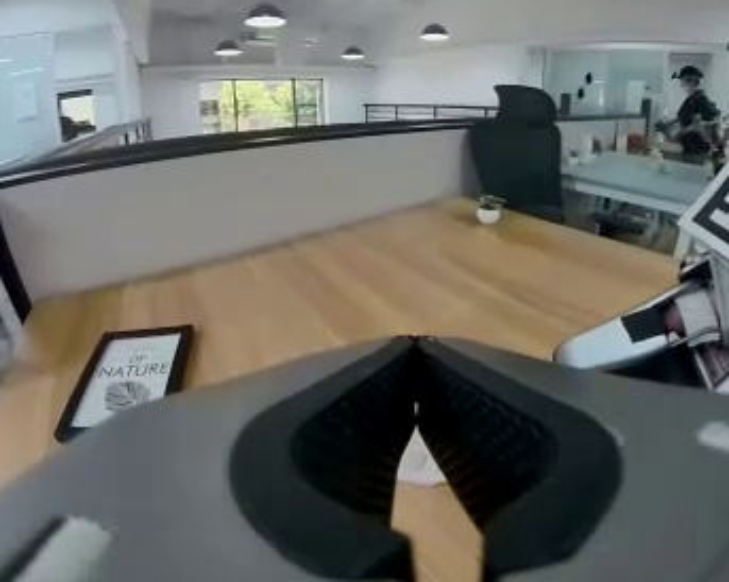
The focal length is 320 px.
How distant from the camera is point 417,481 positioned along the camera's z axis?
30.2cm

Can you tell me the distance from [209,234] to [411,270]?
1.498 ft

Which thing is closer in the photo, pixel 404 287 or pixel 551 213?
pixel 404 287

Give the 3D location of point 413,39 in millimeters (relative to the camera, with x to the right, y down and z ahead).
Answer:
(807, -4763, 4847)

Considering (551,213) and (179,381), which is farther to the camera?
(551,213)

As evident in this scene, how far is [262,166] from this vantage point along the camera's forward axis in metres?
0.705

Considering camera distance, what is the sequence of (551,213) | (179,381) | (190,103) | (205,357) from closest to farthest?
(179,381), (205,357), (551,213), (190,103)

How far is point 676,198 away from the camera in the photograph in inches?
36.62

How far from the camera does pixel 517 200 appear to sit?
1.125 metres

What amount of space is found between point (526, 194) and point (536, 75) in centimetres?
469.7

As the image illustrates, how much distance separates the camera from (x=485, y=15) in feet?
13.153

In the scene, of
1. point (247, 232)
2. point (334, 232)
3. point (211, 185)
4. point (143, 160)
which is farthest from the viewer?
point (334, 232)

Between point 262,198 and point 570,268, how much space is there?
0.713m

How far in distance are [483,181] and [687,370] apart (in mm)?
1034

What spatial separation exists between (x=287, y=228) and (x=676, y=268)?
931 millimetres

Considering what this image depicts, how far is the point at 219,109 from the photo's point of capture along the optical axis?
16.325ft

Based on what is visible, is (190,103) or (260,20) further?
(190,103)

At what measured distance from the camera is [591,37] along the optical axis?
10.044 feet

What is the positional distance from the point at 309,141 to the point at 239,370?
1.797ft

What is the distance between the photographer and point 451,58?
4729 mm

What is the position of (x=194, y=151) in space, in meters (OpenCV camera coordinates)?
(-0.373, -0.272, 0.618)

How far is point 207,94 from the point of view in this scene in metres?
4.810

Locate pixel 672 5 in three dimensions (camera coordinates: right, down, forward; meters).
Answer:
(4.226, -3.628, 1.973)
